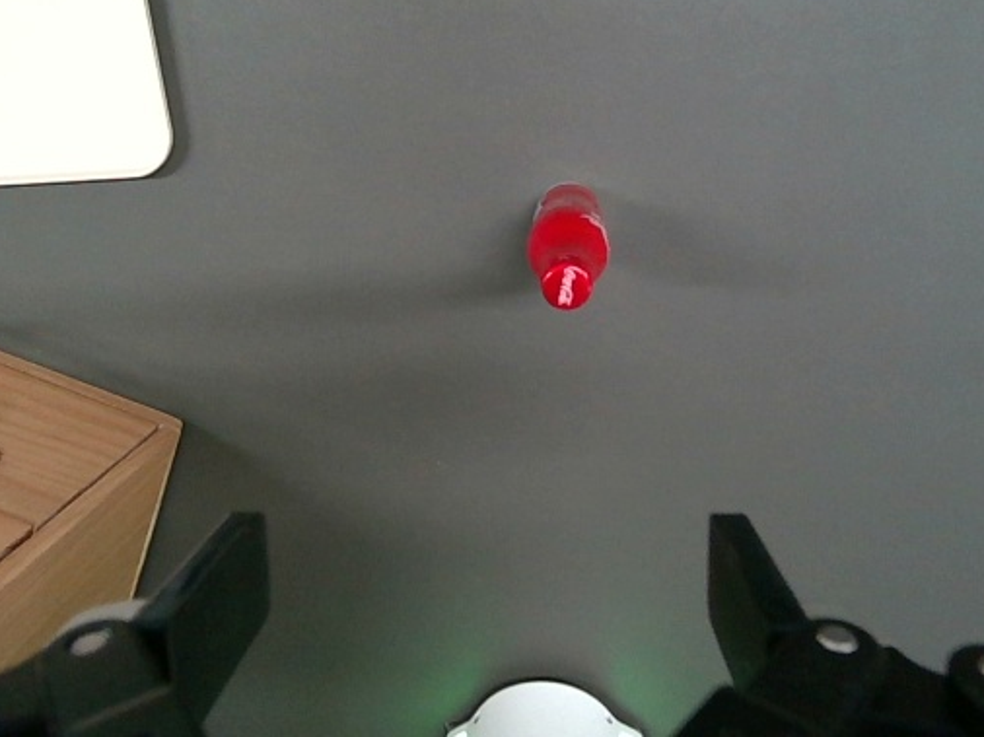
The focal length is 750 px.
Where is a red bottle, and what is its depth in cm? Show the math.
Pixel: (566, 249)
Opposite edges: (527, 246), (607, 246)
Size in the image = 607 - 527 = 80 px
True size ≈ 4.9 cm
Distance from the camera = focal length * true size / size in the image = 750 * 4.9 / 80 = 45.9 cm
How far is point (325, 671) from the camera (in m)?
0.720
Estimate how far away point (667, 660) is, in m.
0.699
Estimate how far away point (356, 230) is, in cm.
59.9
